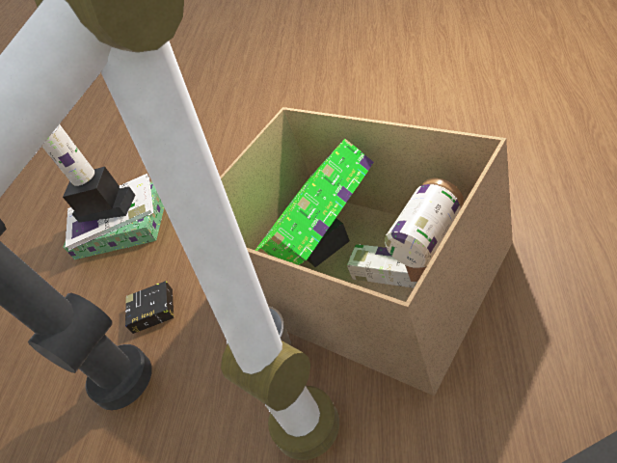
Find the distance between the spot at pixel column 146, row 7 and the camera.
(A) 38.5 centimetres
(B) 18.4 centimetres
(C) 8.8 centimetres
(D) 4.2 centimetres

(A) 38.5 centimetres

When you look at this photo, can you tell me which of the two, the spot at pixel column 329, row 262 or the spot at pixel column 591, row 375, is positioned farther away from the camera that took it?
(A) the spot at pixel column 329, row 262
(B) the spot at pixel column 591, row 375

(A) the spot at pixel column 329, row 262

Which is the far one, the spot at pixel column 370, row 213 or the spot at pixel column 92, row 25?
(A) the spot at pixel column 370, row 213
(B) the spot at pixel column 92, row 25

(A) the spot at pixel column 370, row 213

